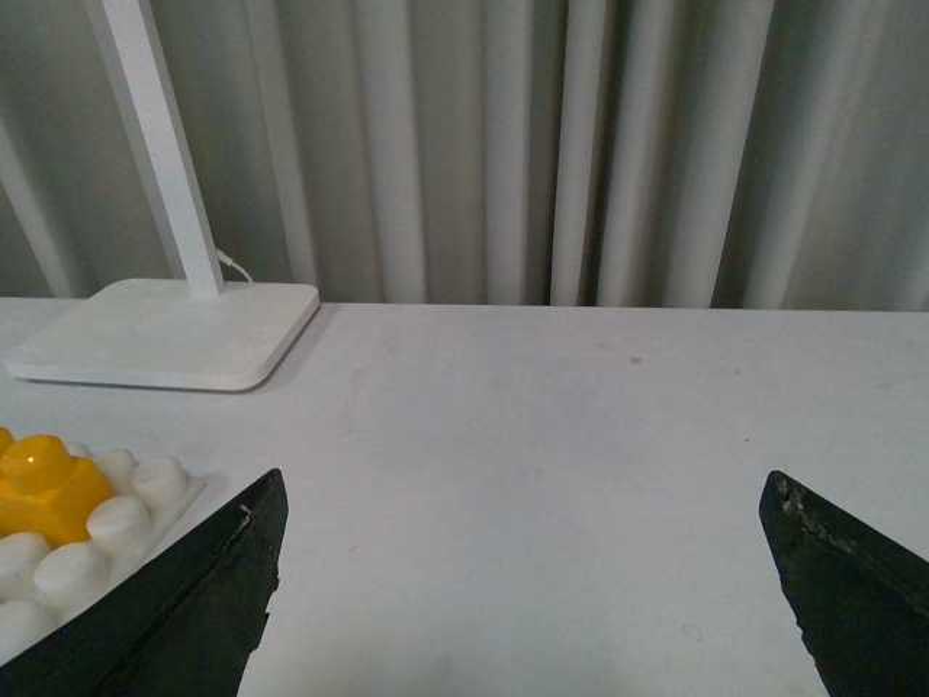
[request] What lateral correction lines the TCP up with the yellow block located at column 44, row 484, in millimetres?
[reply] left: 198 mm
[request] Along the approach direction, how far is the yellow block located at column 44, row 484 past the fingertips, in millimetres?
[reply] 117 mm
